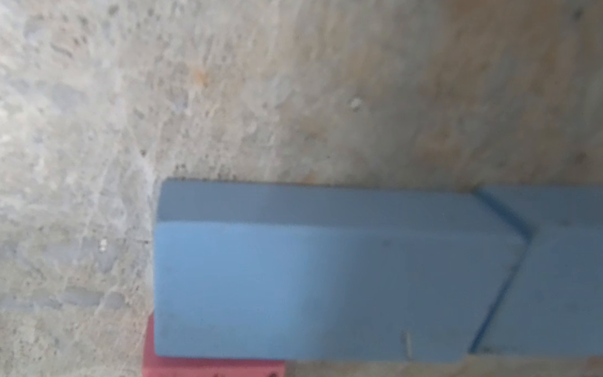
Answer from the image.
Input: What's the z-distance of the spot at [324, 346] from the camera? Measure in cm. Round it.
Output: 7 cm.
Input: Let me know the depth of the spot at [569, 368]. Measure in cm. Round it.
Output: 12 cm.
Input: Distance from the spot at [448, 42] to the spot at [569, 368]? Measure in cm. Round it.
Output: 9 cm.
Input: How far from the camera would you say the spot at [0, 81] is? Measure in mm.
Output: 52 mm.
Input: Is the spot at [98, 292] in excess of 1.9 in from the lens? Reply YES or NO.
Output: YES.
